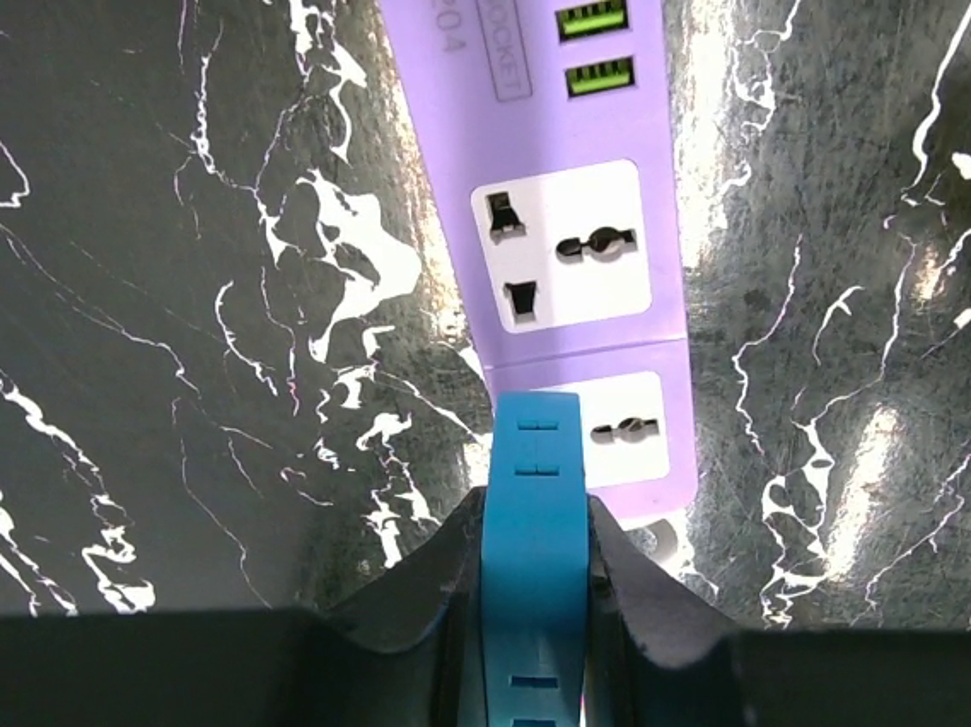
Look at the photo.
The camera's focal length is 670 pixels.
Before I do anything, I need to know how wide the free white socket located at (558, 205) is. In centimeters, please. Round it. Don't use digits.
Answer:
Three centimetres
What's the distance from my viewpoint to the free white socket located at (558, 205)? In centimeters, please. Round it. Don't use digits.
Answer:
Thirteen centimetres
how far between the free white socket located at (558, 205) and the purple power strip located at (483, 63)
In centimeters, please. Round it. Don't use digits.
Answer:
Three centimetres
